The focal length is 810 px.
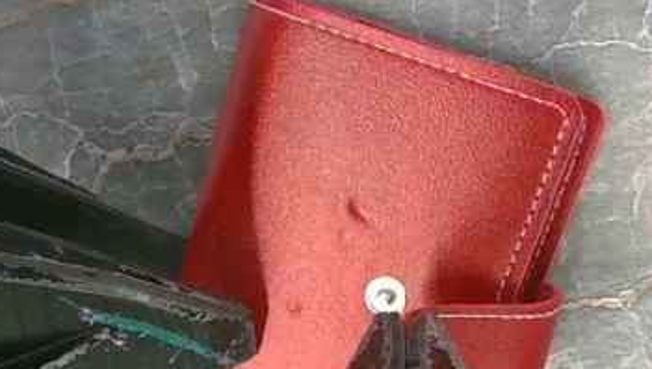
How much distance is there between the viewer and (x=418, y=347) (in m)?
0.121

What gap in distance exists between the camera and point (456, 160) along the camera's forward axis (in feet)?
0.519

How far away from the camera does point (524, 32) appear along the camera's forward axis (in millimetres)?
169

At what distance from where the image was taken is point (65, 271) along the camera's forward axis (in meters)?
0.137

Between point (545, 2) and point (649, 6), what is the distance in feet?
0.070

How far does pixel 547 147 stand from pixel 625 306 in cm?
4.7

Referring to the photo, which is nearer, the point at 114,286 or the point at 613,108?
the point at 114,286

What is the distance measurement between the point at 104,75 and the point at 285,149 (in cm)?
5.4

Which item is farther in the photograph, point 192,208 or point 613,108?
point 192,208

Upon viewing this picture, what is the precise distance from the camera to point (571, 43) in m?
0.167

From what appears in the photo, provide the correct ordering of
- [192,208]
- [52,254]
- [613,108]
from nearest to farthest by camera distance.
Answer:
[52,254]
[613,108]
[192,208]

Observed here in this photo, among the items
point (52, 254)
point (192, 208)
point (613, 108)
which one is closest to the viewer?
point (52, 254)

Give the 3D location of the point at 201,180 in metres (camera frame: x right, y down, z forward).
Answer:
(-0.029, -0.001, 0.196)

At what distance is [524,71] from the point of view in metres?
0.170

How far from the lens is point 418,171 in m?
0.161

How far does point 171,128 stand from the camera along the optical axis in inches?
7.70

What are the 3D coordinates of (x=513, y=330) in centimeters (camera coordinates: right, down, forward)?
(3.8, 2.9, 15.7)

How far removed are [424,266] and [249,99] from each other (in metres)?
0.051

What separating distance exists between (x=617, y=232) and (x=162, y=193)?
10.7 centimetres

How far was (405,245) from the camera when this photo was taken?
16.4 centimetres

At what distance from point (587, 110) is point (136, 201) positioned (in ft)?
0.357

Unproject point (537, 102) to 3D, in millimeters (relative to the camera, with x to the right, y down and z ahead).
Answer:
(41, -16, 153)

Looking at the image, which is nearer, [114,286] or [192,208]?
[114,286]
